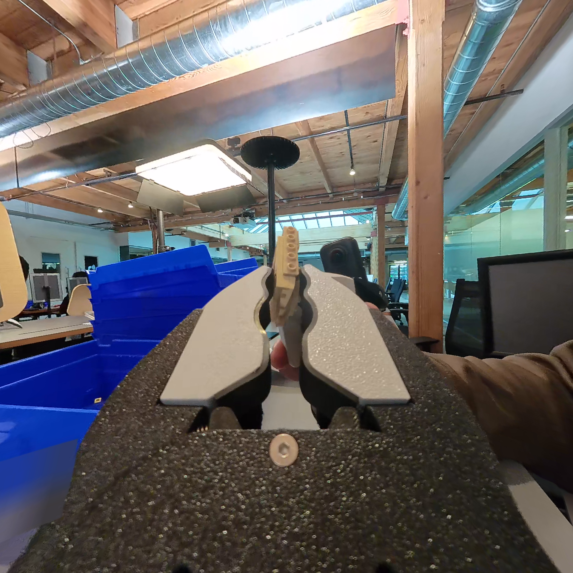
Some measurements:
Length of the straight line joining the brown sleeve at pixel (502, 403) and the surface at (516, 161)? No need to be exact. 4.3 m.
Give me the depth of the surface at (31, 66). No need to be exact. 2.5 m.
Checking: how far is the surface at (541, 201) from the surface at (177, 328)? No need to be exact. 3.9 m.
